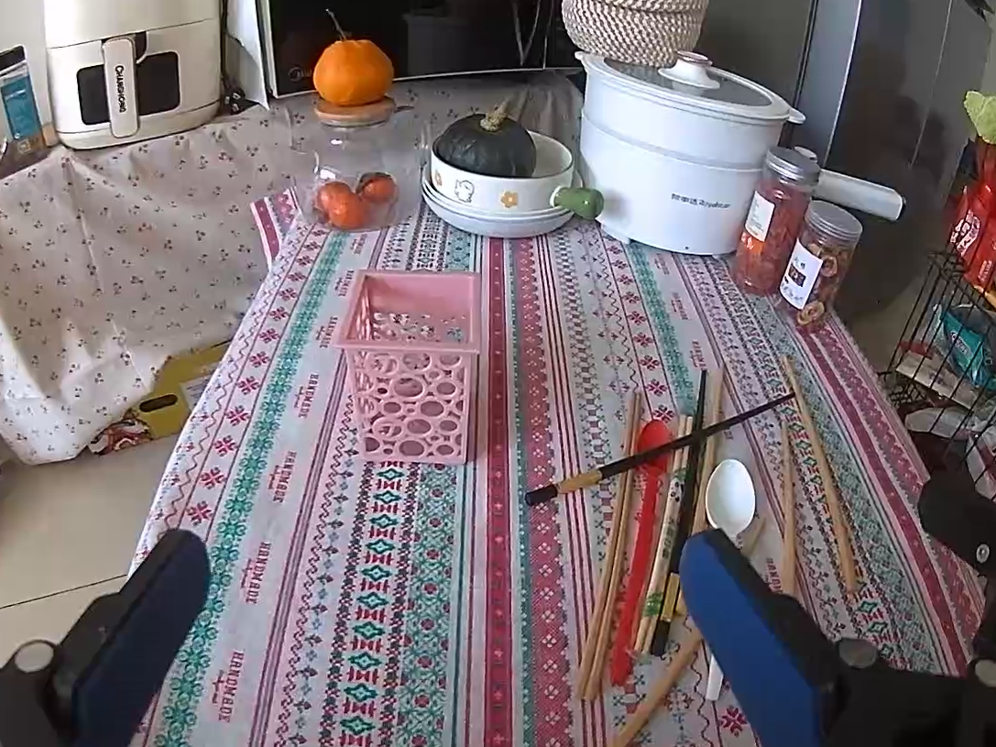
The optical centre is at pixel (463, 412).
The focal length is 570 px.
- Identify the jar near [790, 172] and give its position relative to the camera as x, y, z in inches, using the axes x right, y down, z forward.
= [12.5, -7.3, 16.5]
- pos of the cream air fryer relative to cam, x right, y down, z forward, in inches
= [-12.9, -13.3, 18.3]
